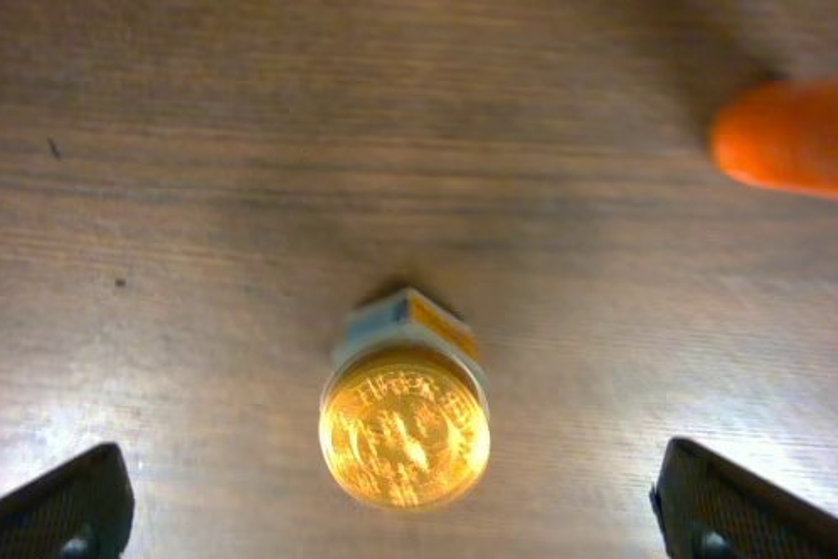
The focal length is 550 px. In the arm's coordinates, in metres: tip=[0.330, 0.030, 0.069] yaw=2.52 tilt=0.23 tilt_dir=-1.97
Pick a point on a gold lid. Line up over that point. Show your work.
Gold lid: at (406, 426)
Spot straight below the gripper: (401, 401)
Error right in the picture ≈ 0.001 m
Error up in the picture ≈ -0.005 m
Picture right, in the arm's axes = (cos(yaw), sin(yaw)) = (cos(2.52), sin(2.52)) = (-0.813, 0.582)
Picture up, in the arm's axes = (-sin(yaw), cos(yaw)) = (-0.582, -0.813)
Move = error right × picture right + error up × picture up = 0.001 × (-0.813, 0.582) + (-0.005) × (-0.582, -0.813) = (0.002, 0.005) m
Target = tip + move = (0.330, 0.030) + (0.002, 0.005) = (0.332, 0.035) m
Length of the move = √(0.002² + 0.005²) = 0.005 m
Already lined up (within 0.02 m)? 0.005 < 0.02, so yes
